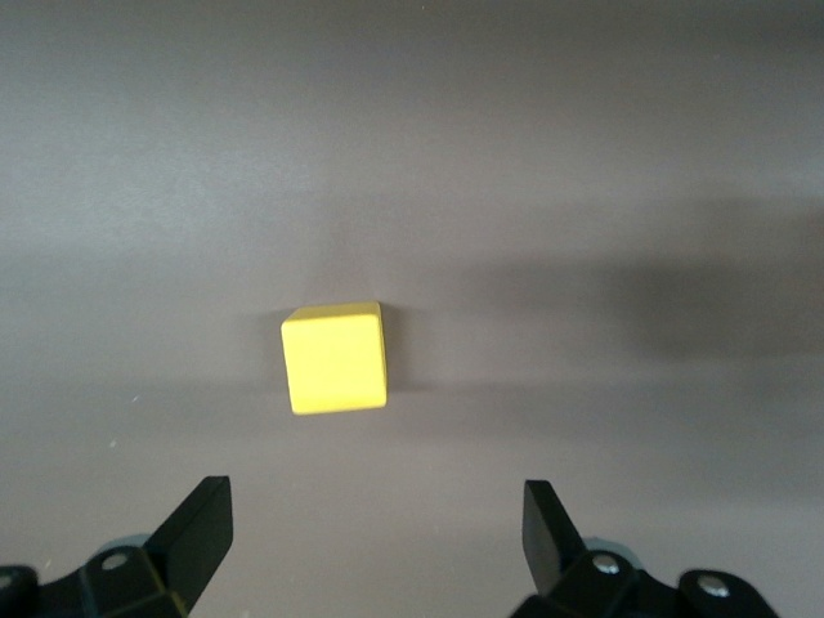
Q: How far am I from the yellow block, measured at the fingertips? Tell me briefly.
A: I'd put it at 10.6 centimetres.
